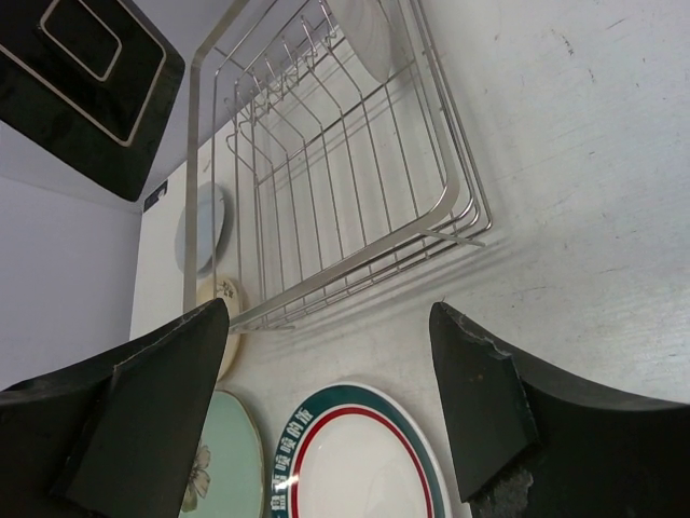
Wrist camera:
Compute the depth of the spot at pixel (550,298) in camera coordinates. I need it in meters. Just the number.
0.294
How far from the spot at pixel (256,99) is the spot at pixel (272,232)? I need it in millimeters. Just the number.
247
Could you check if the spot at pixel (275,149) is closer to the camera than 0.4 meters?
No
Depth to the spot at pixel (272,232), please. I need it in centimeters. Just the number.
54.7
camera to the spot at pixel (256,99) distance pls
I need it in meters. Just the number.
0.658
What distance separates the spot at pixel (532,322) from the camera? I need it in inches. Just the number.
11.8
